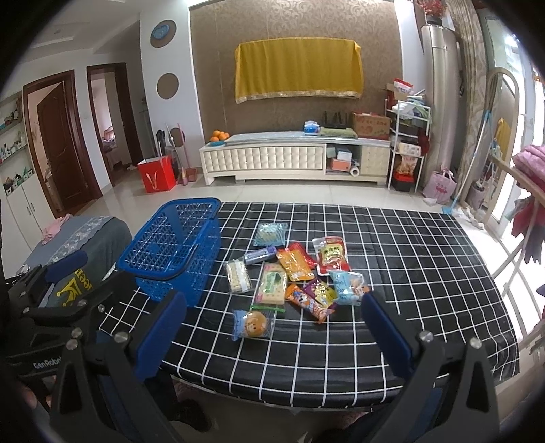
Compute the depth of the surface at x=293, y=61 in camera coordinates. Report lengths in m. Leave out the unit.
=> 1.40
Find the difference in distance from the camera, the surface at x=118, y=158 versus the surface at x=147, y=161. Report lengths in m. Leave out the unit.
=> 1.54
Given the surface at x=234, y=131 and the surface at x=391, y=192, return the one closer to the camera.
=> surface at x=391, y=192
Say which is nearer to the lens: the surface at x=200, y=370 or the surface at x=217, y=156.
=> surface at x=200, y=370
